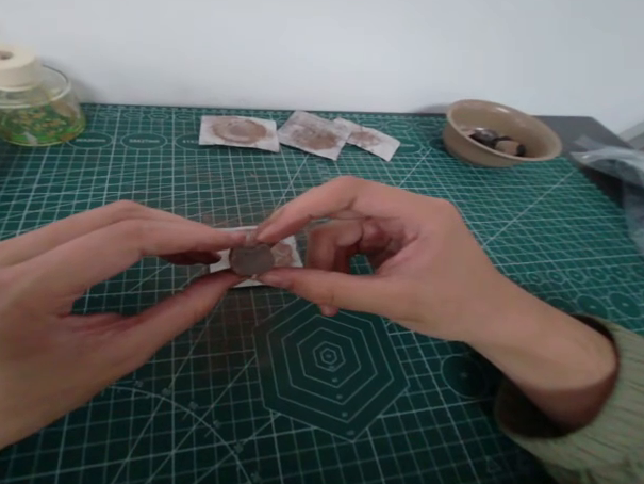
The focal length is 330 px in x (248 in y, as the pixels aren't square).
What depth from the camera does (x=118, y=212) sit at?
118 millimetres

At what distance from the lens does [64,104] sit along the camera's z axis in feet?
0.666

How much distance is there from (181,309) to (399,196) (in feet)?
0.375

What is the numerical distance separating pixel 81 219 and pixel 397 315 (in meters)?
0.145

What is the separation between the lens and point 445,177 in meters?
0.345

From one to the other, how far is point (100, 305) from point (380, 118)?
1.182ft

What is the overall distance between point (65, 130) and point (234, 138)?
0.456ft

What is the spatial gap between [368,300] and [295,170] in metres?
0.179

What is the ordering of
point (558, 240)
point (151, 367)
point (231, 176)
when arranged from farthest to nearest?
1. point (558, 240)
2. point (231, 176)
3. point (151, 367)

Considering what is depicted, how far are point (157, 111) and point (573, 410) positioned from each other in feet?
1.277

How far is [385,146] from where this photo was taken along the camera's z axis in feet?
1.105

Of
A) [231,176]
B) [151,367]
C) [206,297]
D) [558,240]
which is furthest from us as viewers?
[558,240]

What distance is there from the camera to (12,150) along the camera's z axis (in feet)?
0.695

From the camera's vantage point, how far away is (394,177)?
1.061 ft

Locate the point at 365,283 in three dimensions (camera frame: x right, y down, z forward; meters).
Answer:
(0.018, 0.024, 0.163)

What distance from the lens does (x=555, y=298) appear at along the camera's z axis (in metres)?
0.295

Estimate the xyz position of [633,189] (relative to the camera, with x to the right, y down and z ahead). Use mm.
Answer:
(316, -78, 406)

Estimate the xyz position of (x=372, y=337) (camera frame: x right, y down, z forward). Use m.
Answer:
(0.029, 0.077, 0.235)

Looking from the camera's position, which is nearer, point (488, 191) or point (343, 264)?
point (343, 264)

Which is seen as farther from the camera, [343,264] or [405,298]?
[343,264]

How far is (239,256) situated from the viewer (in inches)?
5.92

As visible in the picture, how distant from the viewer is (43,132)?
0.683 feet

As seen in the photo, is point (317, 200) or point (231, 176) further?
point (231, 176)
